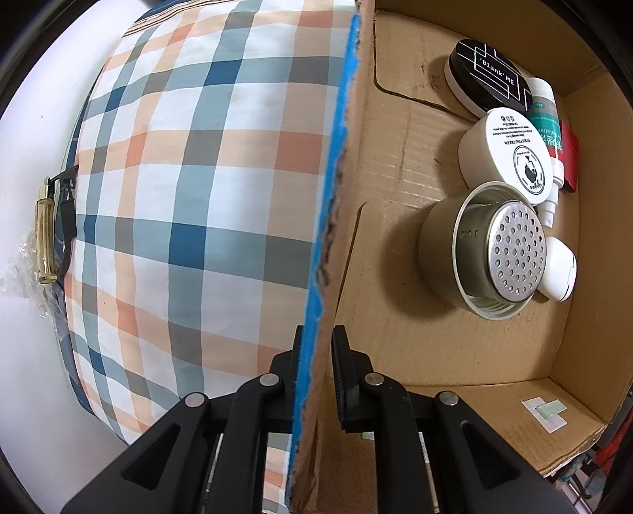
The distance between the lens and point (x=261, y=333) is 0.162 metres.
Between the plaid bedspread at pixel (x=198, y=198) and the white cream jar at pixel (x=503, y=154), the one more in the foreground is the white cream jar.
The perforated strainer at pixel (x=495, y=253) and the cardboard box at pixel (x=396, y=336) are 0.089 metres apart.
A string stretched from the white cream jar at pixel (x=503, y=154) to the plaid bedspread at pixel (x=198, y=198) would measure 0.205 metres.
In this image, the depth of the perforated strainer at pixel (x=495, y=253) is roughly 0.085 metres.
